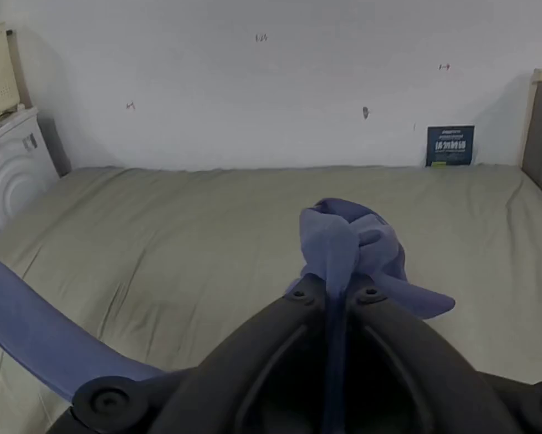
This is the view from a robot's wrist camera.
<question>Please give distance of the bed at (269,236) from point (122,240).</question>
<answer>47.5cm</answer>
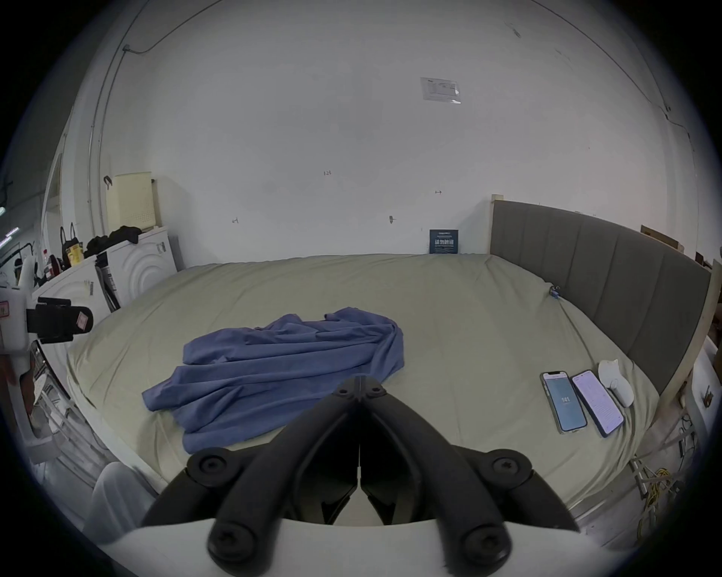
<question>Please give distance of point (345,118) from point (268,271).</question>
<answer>93.7cm</answer>
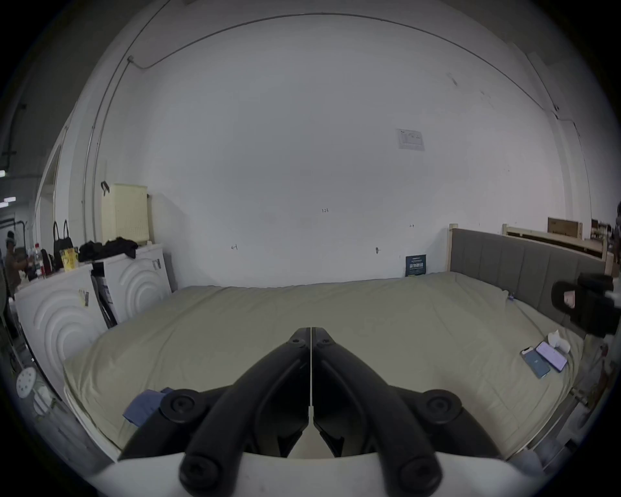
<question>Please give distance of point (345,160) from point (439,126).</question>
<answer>90.1cm</answer>
